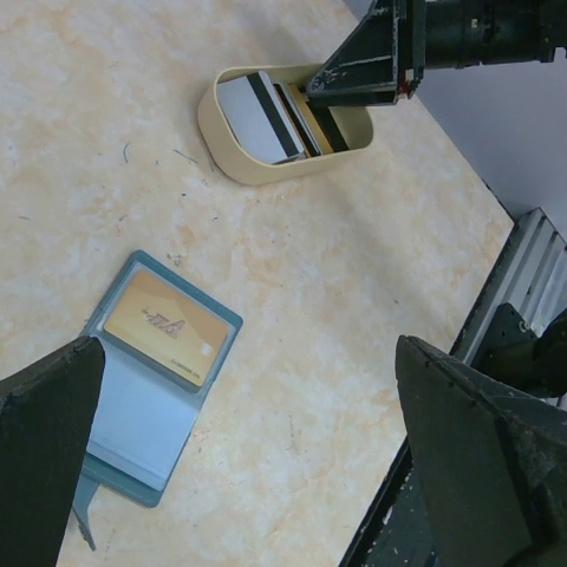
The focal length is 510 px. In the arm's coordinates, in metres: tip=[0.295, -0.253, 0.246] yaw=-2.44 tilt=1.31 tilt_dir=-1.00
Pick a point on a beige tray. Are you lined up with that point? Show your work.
Beige tray: at (243, 168)
Going straight down, the gripper lands at: (88, 437)
Gap right in the image: about 0.099 m
Gap up in the image: about 0.230 m
Image right, in the arm's axes = (cos(yaw), sin(yaw)) = (cos(-2.44), sin(-2.44)) = (-0.764, -0.645)
Image up, in the arm's axes = (-sin(yaw), cos(yaw)) = (0.645, -0.764)
Move = gap right * image right + gap up * image up = 0.099 * (-0.764, -0.645) + 0.230 * (0.645, -0.764) = (0.073, -0.240) m
Target = tip + move = (0.295, -0.253) + (0.073, -0.240) = (0.368, -0.493) m
Length of the move = sqrt(0.073^2 + (-0.240)^2) = 0.251 m
Lined up (within 0.02 m)? 0.251 >= 0.02, so no
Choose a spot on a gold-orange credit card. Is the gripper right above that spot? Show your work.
Gold-orange credit card: at (160, 321)
Going straight down, the gripper lands at: (88, 437)
Gap right in the image: about 0.040 m
Gap up in the image: about 0.084 m
Image right, in the arm's axes = (cos(yaw), sin(yaw)) = (cos(-2.44), sin(-2.44)) = (-0.764, -0.645)
Image up, in the arm's axes = (-sin(yaw), cos(yaw)) = (0.645, -0.764)
Move = gap right * image right + gap up * image up = 0.040 * (-0.764, -0.645) + 0.084 * (0.645, -0.764) = (0.024, -0.090) m
Target = tip + move = (0.295, -0.253) + (0.024, -0.090) = (0.319, -0.343) m
Length of the move = sqrt(0.024^2 + (-0.090)^2) = 0.093 m
Lined up (within 0.02 m)? 0.093 >= 0.02, so no
